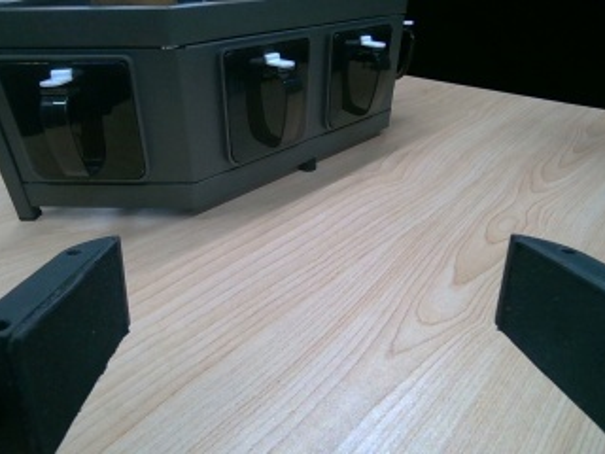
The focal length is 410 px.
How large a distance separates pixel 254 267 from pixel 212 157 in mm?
89

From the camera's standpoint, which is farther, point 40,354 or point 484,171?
point 484,171

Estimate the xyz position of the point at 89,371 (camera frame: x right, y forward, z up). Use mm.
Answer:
(-42, 78, -29)

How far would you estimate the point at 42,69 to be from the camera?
23.7 cm

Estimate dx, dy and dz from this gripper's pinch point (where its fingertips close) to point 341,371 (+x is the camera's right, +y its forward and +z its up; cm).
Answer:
(1.8, 8.1, -6.0)

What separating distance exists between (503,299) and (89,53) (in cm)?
25.4

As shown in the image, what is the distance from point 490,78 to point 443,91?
1.183 feet

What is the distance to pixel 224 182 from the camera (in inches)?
12.31

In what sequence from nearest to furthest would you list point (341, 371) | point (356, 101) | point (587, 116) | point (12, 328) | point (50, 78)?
point (12, 328)
point (341, 371)
point (50, 78)
point (356, 101)
point (587, 116)

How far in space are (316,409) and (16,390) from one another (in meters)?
0.140

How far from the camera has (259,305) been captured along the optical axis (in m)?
0.232

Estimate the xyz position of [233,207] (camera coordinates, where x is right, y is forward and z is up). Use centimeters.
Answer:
(-5.6, 32.8, 1.6)

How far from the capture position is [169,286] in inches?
9.53

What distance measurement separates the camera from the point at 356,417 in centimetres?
17.6

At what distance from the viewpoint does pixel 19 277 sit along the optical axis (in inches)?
9.55

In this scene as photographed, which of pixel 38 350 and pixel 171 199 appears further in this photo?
pixel 171 199

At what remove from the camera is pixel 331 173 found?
38.8 cm

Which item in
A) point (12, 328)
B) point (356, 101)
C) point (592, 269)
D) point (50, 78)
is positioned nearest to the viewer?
point (12, 328)

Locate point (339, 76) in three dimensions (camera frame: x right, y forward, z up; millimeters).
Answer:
(31, 359, 130)

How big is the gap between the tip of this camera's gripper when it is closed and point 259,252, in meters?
0.164

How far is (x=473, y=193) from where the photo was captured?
1.174ft

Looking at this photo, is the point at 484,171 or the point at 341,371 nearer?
the point at 341,371

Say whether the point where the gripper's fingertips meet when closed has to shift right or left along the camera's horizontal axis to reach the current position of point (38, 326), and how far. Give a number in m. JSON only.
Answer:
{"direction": "left", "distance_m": 0.041}

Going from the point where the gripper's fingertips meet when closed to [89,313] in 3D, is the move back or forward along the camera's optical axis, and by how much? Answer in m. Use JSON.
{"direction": "back", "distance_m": 0.037}

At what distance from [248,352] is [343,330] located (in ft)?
0.167

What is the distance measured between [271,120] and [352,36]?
0.111 metres

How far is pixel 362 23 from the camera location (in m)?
0.354
